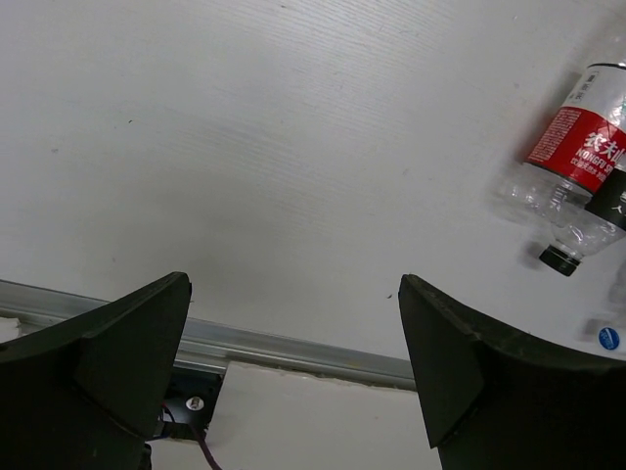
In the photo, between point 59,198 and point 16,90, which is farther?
point 59,198

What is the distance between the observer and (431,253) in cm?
39.1

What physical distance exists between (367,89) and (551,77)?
168mm

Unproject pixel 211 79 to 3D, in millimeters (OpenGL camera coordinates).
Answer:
(-75, 127, -306)

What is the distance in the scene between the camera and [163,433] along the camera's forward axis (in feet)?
1.431

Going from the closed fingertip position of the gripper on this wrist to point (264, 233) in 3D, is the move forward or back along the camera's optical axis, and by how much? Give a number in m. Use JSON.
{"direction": "forward", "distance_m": 0.213}

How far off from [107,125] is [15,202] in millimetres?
107

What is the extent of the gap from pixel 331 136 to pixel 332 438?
362 millimetres

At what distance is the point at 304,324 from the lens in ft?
1.337

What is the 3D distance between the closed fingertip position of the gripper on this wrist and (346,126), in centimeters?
22.0

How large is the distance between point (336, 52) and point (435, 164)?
5.29 inches

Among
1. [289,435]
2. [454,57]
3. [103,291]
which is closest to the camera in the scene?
[454,57]

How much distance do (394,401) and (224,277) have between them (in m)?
0.259

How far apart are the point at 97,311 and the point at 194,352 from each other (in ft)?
1.074

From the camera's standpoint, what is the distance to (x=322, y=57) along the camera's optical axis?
1.015 ft

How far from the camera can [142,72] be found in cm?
29.9

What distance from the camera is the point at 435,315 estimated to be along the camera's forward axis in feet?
0.348

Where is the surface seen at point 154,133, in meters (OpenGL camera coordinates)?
(-0.126, 0.087, -0.317)

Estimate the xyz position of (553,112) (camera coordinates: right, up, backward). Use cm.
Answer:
(22.8, 11.6, -34.9)

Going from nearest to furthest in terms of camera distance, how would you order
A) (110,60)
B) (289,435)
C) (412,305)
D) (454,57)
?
(412,305), (110,60), (454,57), (289,435)

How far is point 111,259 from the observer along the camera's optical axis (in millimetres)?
355

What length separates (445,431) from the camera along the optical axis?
98mm

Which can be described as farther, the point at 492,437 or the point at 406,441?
the point at 406,441

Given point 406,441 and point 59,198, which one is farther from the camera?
point 406,441

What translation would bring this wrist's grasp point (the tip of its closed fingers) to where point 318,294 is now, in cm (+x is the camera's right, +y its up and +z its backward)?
(1.8, -4.0, -24.5)

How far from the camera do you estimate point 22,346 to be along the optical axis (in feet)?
0.256

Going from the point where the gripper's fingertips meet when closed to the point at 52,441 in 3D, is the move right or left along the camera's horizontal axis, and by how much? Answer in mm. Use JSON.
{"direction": "left", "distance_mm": 43}
